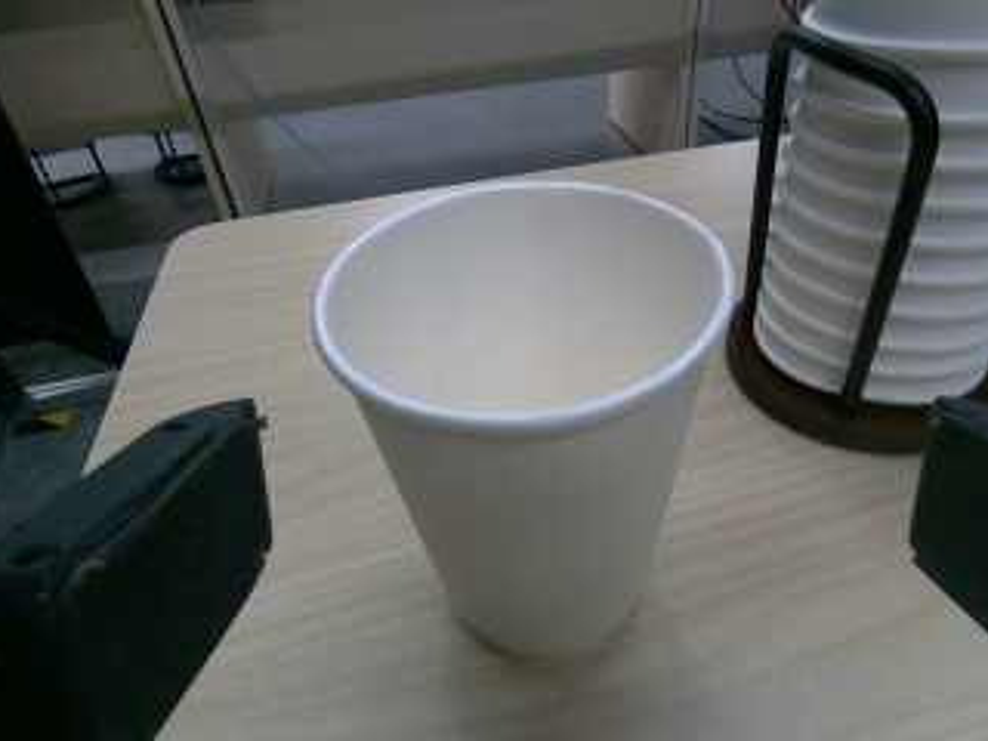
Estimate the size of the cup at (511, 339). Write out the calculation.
Real span: about 10.3 cm
Endpoints: (439, 577), (559, 184)
Apparent span = sqrt((559 - 439)^2 + (577 - 184)^2) = 411 px
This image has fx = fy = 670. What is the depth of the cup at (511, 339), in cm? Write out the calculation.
Depth = focal length * real span / apparent span = 670 * 10.3 / 411 = 16.8 cm
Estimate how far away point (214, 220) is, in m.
1.643
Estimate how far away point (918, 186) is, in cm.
17.4
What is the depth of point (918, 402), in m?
0.230
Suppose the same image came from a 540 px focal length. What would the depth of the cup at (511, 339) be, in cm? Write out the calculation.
Depth = focal length * real span / apparent span = 540 * 10.3 / 411 = 13.5 cm
